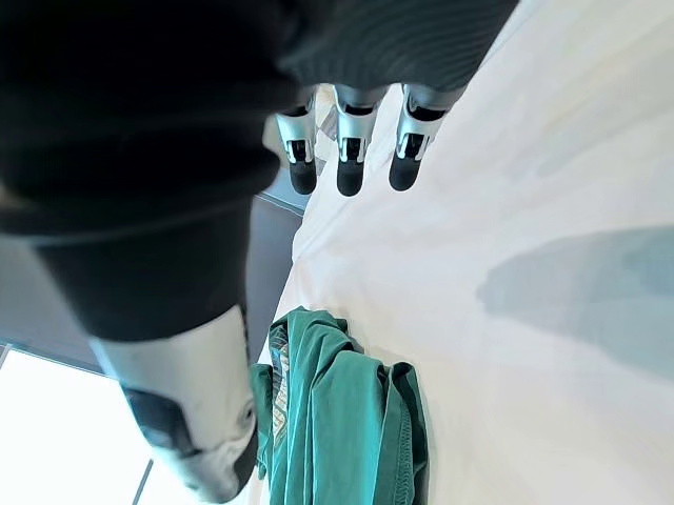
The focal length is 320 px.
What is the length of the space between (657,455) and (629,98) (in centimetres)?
15.3

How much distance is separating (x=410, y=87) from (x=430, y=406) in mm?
198

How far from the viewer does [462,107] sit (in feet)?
1.040

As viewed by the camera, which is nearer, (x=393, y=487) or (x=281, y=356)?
(x=393, y=487)

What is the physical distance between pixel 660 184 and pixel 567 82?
0.105m

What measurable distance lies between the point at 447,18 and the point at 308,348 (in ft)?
1.234

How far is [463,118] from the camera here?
0.307 m

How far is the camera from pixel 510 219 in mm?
203

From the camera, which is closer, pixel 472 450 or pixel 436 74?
pixel 436 74

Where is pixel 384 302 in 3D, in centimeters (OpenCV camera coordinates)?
(6.2, 4.2, 35.2)

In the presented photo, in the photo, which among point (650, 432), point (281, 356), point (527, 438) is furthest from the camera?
point (281, 356)

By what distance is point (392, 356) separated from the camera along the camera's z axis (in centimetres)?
29.8

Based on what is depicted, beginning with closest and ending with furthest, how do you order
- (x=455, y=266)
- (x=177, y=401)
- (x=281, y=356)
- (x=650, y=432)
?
(x=177, y=401), (x=650, y=432), (x=455, y=266), (x=281, y=356)

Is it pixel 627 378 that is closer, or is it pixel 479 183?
pixel 627 378

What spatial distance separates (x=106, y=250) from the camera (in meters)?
0.049

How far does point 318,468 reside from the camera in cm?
25.1

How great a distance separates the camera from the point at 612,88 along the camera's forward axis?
15.9 centimetres

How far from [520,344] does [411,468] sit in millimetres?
102

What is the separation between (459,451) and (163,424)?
0.580ft

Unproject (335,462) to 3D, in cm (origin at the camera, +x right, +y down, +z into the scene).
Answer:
(0.5, 15.2, 24.4)

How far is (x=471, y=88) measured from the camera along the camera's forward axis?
0.313 m

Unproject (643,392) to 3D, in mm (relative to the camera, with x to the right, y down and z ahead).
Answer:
(110, 45, 109)

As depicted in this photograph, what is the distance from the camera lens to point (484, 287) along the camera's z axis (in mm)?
205
